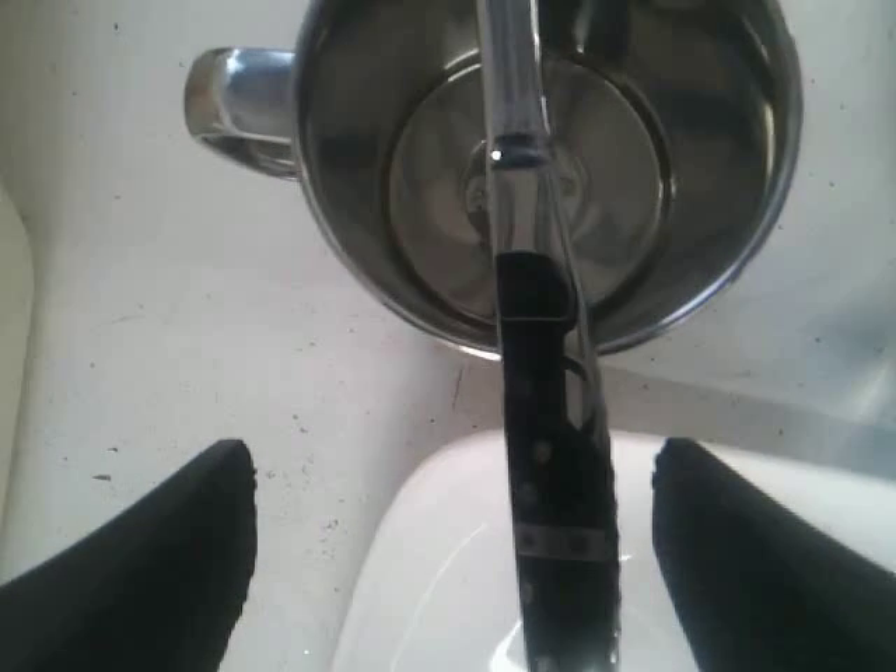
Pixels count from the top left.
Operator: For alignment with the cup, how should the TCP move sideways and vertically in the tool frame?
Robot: 8 millimetres to the left / 37 millimetres up
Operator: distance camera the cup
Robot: 189 millimetres
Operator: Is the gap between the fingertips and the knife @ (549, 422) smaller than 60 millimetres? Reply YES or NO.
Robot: YES
